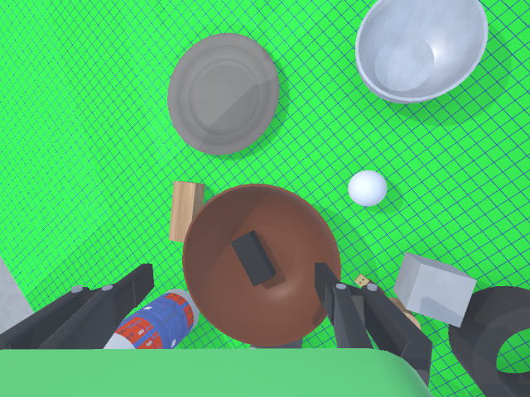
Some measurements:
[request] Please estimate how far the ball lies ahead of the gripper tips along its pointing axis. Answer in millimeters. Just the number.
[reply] 108
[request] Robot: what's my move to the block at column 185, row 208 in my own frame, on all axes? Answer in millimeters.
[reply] 84 left / 9 up / 167 forward
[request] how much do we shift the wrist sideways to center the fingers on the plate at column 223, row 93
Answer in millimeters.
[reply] 36 left
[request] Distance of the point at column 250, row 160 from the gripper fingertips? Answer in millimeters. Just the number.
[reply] 194
